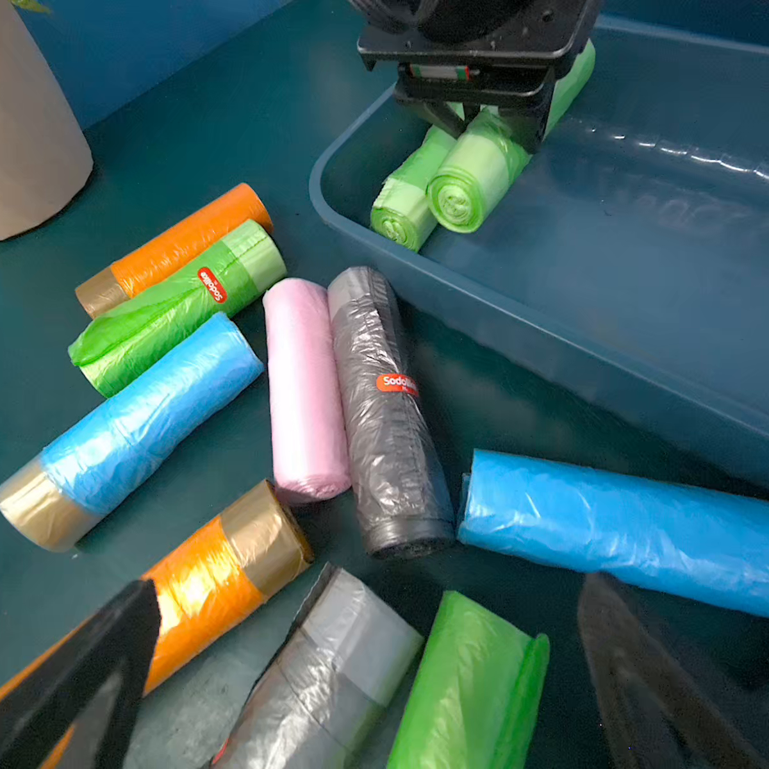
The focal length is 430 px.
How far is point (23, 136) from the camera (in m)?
0.389
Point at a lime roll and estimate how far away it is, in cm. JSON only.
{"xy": [468, 678], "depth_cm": 16.4}
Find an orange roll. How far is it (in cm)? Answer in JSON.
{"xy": [214, 580], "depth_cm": 19.9}
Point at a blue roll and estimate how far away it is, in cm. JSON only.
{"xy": [634, 531], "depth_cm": 17.9}
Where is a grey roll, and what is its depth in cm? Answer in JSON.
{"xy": [328, 678], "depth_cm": 16.9}
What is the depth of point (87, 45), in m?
0.502
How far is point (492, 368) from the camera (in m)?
0.271
